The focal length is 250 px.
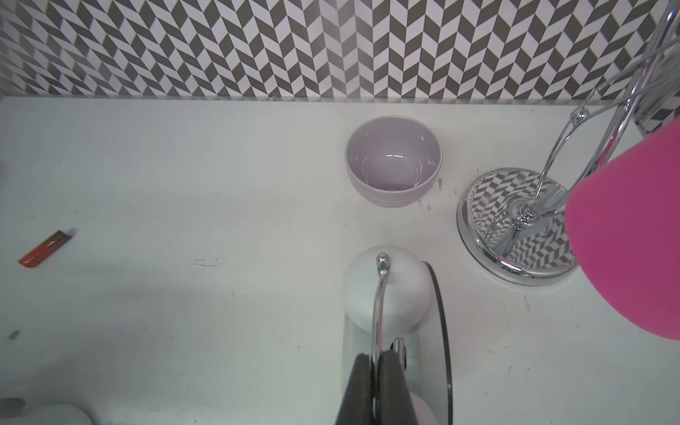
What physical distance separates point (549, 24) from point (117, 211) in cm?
64.9

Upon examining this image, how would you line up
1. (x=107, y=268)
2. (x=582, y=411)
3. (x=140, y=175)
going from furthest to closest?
1. (x=140, y=175)
2. (x=107, y=268)
3. (x=582, y=411)

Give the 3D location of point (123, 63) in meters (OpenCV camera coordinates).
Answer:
(-0.371, -0.237, 0.473)

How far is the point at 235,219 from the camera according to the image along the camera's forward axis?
1.150 ft

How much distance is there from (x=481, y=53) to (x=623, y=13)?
17.2 cm

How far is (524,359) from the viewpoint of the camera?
0.23m

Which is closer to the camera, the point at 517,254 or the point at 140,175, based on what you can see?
the point at 517,254

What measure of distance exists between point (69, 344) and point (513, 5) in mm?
652

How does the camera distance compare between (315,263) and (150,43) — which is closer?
(315,263)

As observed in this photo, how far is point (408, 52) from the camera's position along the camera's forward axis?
394 millimetres

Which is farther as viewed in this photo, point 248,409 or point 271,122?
point 271,122

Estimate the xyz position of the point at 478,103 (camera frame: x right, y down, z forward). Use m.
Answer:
(0.248, -0.181, 0.436)

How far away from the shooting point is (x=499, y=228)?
0.28 metres

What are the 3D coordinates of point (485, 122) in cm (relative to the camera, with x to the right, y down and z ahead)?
(24.9, -14.2, 41.6)

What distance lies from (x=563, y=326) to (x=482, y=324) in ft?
0.28

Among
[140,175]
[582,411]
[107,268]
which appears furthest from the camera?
[140,175]

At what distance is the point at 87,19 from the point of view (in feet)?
1.40

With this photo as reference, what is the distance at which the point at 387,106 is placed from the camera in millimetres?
461

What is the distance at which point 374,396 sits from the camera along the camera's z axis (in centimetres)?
7.1

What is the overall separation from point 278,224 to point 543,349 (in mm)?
329

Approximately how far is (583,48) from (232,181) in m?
0.55

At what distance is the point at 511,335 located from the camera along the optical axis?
24.6 cm

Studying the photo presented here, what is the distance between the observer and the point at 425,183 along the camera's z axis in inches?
11.54
